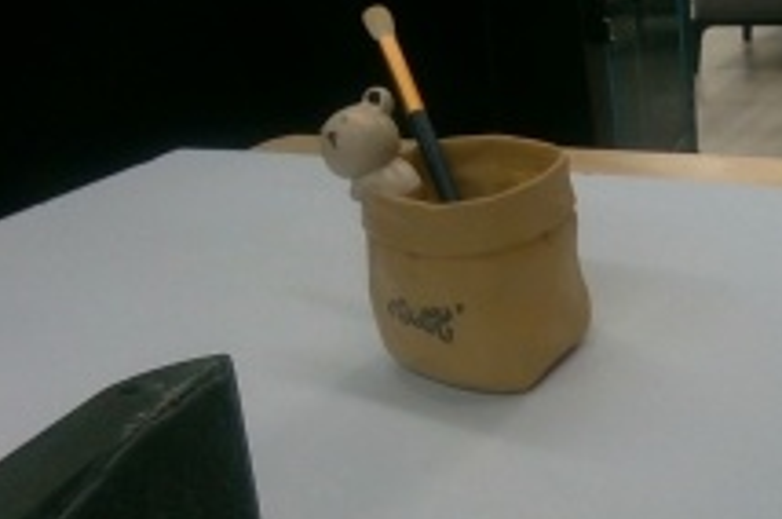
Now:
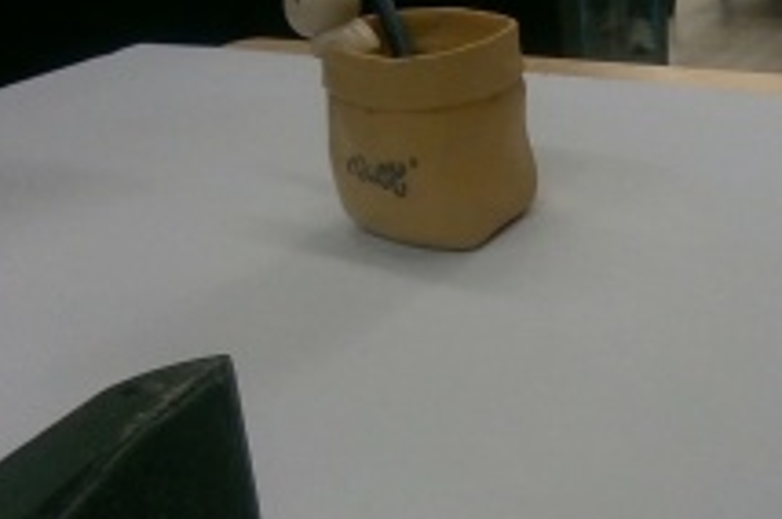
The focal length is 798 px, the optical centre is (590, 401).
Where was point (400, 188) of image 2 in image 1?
[445, 333]
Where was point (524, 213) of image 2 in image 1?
[577, 345]
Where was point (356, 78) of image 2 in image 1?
[398, 224]
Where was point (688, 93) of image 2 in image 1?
[730, 191]
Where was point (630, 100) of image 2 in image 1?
[678, 203]
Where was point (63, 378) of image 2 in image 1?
out of view
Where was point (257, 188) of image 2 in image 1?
[293, 316]
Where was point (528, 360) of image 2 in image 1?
out of view
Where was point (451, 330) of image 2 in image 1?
[505, 498]
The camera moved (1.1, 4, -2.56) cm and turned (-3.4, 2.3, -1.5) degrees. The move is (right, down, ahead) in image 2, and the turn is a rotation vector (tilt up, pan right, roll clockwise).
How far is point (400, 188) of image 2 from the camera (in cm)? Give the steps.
Match in image 1: (445, 333)
Lens distortion: small
Without the rotation = (445, 333) rotated by (3.4, -2.3, 1.5) degrees = (413, 280)
Parallax in y = 280 − 188 = 92 px
Pixels from centre = 280 − 401 = -121 px
Depth = (focal length × move down − pixels from centre × move ahead) ÷ parallax = (798 × 4 − (-121) × (-2.56)) ÷ 92 = (3192 − 309.76) ÷ 92 = 2882.24 ÷ 92 = 31.3 cm
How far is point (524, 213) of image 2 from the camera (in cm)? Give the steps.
Match in image 1: (577, 345)
Lens distortion: small
Without the rotation = (577, 345) rotated by (3.4, -2.3, 1.5) degrees = (547, 296)
Parallax in y = 296 − 213 = 83 px
Pixels from centre = 296 − 401 = -105 px
Depth = (focal length × move down − pixels from centre × move ahead) ÷ parallax = (798 × 4 − (-105) × (-2.56)) ÷ 83 = (3192 − 268.8) ÷ 83 = 2923.2 ÷ 83 = 35.2 cm
